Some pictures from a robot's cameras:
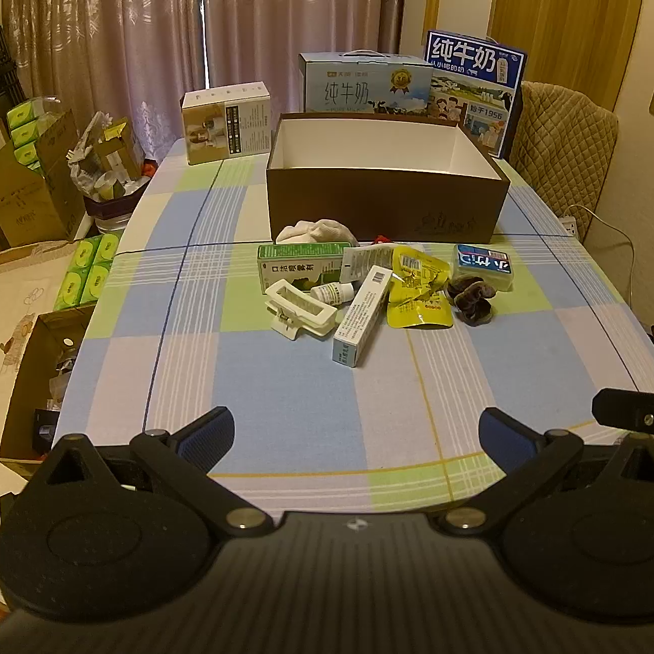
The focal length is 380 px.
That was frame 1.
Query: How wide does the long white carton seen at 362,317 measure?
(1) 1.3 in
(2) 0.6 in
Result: (1) 1.3 in
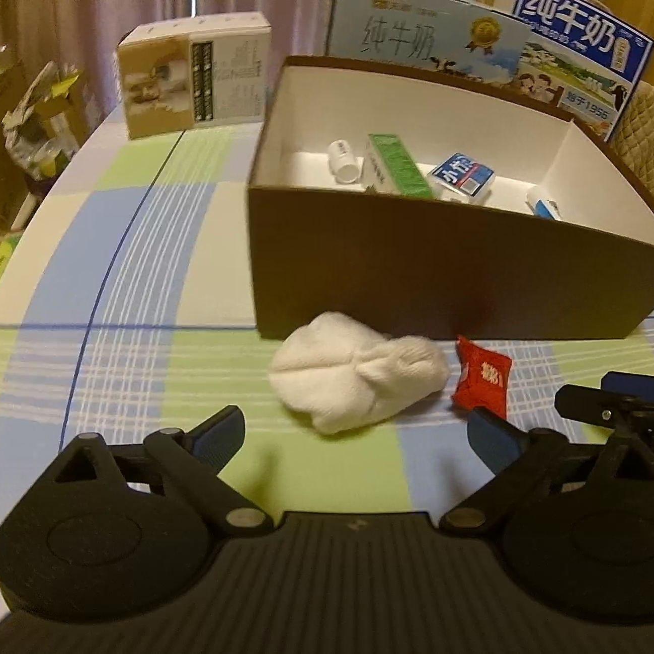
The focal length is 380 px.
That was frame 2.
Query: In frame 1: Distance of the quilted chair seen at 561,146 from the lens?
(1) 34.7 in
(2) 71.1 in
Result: (1) 34.7 in
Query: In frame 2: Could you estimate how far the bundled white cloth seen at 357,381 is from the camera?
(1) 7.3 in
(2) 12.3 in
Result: (1) 7.3 in
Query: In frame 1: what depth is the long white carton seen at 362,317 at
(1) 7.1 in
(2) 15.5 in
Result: (2) 15.5 in
